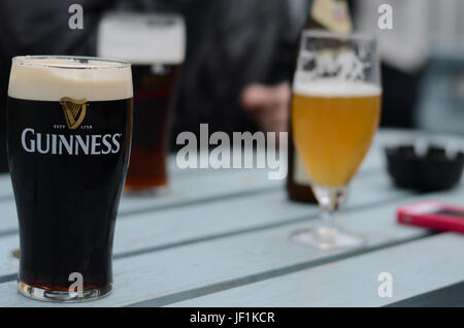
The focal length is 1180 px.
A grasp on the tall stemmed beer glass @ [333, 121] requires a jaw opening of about 2.7 inches.
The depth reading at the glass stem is 37.7 inches.
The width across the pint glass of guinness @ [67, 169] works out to 2.9 inches.
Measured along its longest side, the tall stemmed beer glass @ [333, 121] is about 6.7 inches.
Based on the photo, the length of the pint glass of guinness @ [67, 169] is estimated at 6.1 inches.
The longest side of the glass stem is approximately 1.3 inches.
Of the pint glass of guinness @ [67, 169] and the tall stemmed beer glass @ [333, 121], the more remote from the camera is the tall stemmed beer glass.
